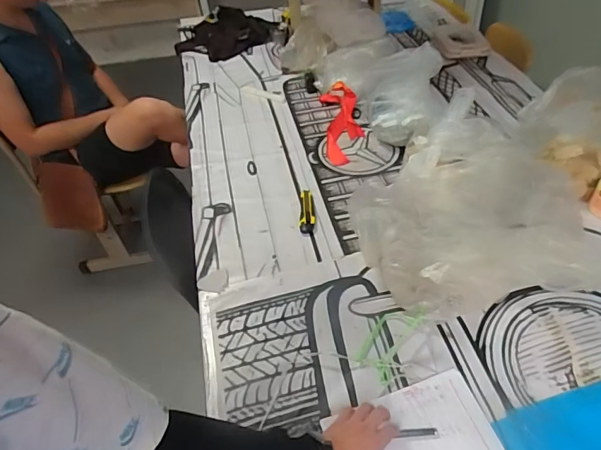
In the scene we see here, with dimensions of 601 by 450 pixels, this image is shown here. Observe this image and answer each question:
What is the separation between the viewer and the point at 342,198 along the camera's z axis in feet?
3.765

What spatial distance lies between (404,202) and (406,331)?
12.23 inches

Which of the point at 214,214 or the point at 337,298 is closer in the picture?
the point at 337,298

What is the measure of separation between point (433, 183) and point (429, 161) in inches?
2.23

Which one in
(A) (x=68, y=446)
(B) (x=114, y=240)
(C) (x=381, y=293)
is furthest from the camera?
(B) (x=114, y=240)

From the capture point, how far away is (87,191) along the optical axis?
1.767m

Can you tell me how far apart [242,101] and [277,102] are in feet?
0.422

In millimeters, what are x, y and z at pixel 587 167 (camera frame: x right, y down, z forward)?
(699, -141, 1005)

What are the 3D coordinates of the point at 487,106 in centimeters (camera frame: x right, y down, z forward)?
(64.1, -40.8, 146.0)

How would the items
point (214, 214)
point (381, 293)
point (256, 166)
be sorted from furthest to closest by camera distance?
point (256, 166), point (214, 214), point (381, 293)

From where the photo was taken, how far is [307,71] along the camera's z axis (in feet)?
5.196

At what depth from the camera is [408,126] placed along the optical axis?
1.195 meters

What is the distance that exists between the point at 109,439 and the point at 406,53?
1355mm

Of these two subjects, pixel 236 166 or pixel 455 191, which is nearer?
pixel 455 191

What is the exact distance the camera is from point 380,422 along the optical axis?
65.7cm

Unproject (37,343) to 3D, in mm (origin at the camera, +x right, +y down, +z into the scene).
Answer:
(-161, 73, 295)

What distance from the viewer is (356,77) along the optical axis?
4.778 ft

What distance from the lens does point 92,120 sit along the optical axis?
1.723 m

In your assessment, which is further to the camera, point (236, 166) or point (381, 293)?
point (236, 166)

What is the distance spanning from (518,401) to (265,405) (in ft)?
1.462

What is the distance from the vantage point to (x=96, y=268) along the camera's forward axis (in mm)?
2179

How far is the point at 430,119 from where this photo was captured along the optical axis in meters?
1.161

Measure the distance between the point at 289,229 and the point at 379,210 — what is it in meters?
0.261
